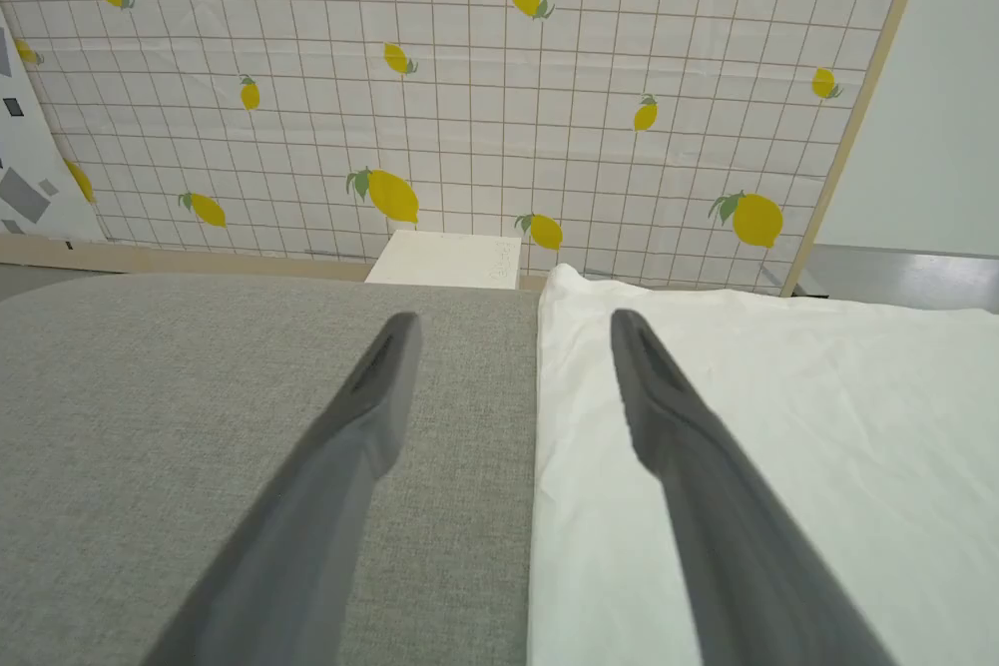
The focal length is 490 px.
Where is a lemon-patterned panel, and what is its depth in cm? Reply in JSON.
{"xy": [460, 99], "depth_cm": 73.0}
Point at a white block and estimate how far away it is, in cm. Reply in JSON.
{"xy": [445, 257], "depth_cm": 80.1}
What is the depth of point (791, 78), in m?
0.670
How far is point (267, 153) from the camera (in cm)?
81.0
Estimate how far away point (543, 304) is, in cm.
32.1
